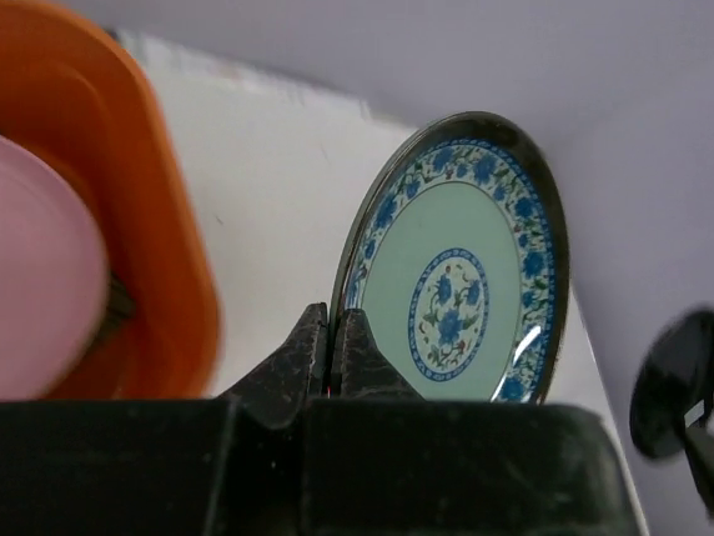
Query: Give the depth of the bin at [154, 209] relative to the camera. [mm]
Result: 325 mm.
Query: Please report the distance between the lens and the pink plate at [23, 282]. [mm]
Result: 318 mm.
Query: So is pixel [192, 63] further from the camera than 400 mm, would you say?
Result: Yes.
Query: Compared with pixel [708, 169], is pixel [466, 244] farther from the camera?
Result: No.
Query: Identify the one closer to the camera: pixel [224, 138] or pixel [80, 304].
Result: Pixel [80, 304].
